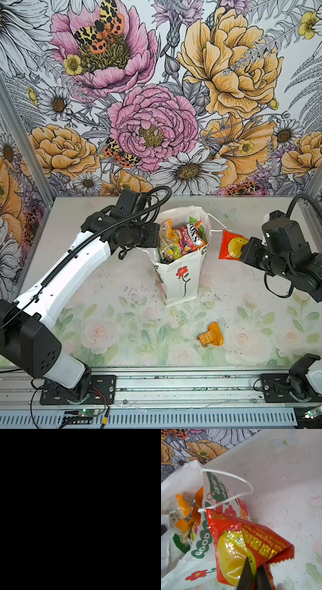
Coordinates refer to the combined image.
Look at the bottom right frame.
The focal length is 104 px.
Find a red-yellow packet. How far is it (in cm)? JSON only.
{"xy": [244, 549], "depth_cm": 8.3}
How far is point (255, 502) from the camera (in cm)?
41.4
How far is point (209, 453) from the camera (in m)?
0.61
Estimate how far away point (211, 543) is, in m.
0.17
